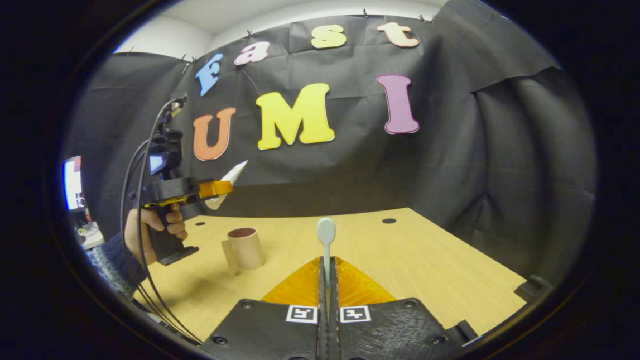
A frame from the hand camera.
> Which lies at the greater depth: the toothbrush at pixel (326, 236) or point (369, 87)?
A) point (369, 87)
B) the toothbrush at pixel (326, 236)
A)
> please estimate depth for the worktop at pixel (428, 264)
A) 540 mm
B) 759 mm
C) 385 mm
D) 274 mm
D)
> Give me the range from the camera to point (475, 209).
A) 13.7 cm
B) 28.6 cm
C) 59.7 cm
C)
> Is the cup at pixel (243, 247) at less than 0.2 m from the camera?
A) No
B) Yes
A)
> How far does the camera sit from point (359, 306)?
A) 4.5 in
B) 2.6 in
B)
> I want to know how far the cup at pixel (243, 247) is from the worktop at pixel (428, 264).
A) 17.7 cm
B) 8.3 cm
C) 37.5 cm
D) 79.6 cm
C)
